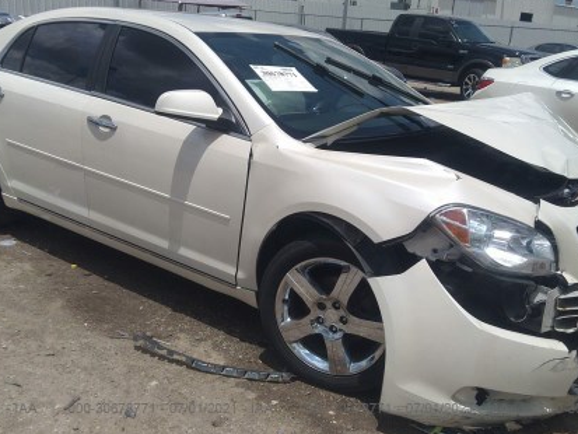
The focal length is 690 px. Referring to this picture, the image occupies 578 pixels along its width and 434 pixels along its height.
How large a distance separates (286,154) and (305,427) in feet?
4.13

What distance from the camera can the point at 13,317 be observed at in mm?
3944

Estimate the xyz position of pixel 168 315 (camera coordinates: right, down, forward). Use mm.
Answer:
(-712, 585, 4053)

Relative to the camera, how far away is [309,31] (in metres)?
4.98

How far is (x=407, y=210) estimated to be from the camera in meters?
2.84

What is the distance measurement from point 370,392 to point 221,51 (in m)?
1.97

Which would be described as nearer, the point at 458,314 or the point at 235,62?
the point at 458,314

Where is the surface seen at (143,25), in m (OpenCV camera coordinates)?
(-0.86, -1.12, 4.08)

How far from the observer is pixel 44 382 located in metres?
3.27

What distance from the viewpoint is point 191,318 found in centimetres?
404

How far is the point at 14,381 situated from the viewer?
129 inches

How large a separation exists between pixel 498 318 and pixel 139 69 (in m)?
2.50

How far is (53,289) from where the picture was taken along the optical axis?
4361mm

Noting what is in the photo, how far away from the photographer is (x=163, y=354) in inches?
140

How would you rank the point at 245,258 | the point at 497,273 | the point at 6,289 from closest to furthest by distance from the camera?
the point at 497,273 → the point at 245,258 → the point at 6,289

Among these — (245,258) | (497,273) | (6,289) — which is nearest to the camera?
(497,273)

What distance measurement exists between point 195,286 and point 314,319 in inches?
58.7

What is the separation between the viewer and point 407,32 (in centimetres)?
1703

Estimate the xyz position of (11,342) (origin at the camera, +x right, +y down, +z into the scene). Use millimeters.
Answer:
(-1473, 667, 3645)

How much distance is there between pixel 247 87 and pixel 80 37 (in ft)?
4.84

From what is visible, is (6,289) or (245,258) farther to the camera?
(6,289)

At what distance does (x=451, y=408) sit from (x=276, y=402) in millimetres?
831

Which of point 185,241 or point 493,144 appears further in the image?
point 185,241
